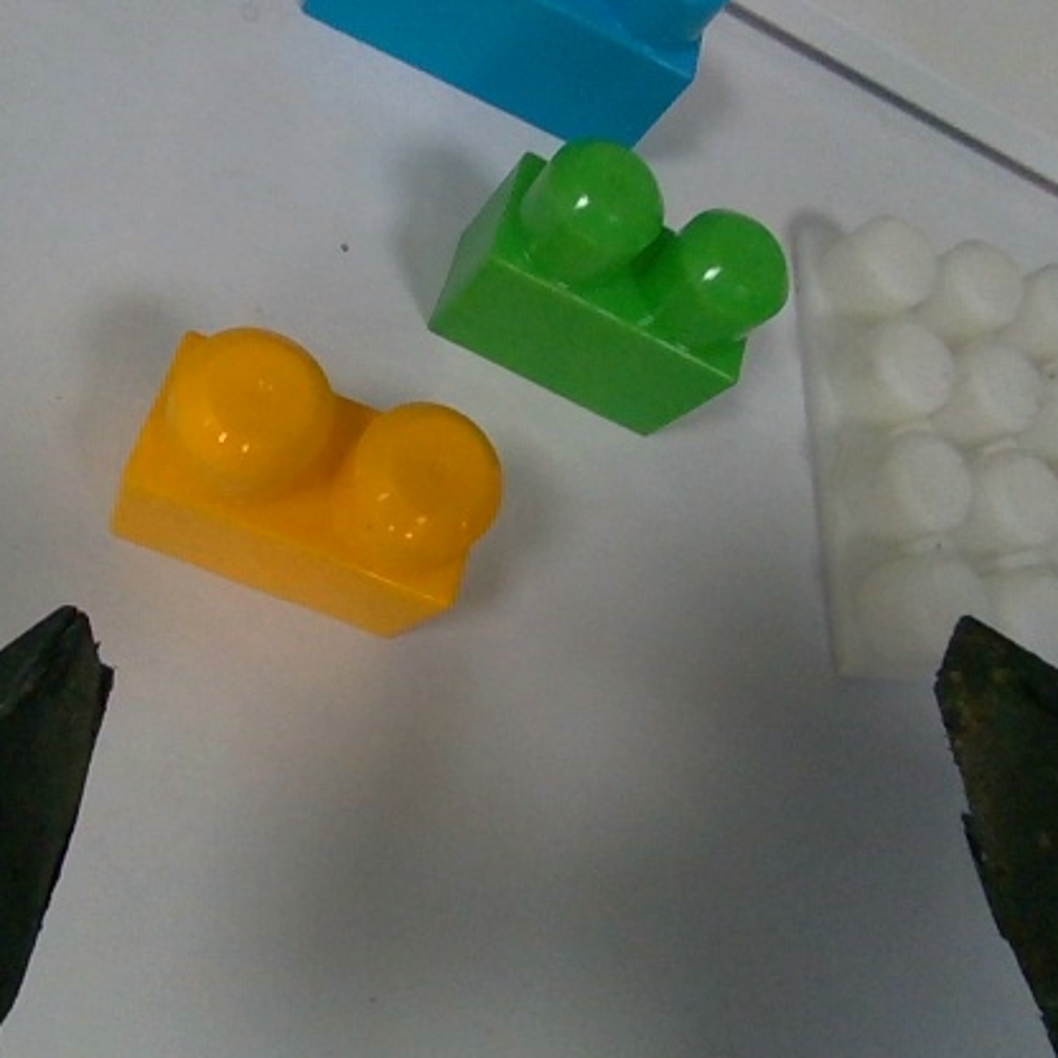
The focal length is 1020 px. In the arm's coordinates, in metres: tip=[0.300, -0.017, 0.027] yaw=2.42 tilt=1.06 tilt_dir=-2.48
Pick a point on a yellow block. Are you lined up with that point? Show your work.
Yellow block: pixel (309, 481)
Going straight down, the gripper lands at: (268, 824)
Gap right in the picture ~ -0.008 m, after correcting for the viewing angle (in raw pixels, the point is right of the landing spot)
Gap up in the picture ~ 0.048 m
Picture right, in the arm's axes = (cos(yaw), sin(yaw)) = (cos(2.42), sin(2.42)) = (-0.751, 0.661)
Picture up, in the arm's axes = (-sin(yaw), cos(yaw)) = (-0.661, -0.751)
Move = gap right * picture right + gap up * picture up = -0.008 * (-0.751, 0.661) + 0.048 * (-0.661, -0.751) = (-0.026, -0.041) m
New position = tip + move = (0.300, -0.017) + (-0.026, -0.041) = (0.274, -0.058) m
Distance to move = sqrt((-0.026)**2 + (-0.041)**2) = 0.049 m
Lined up (within 0.02 m)? 0.049 >= 0.02, so no
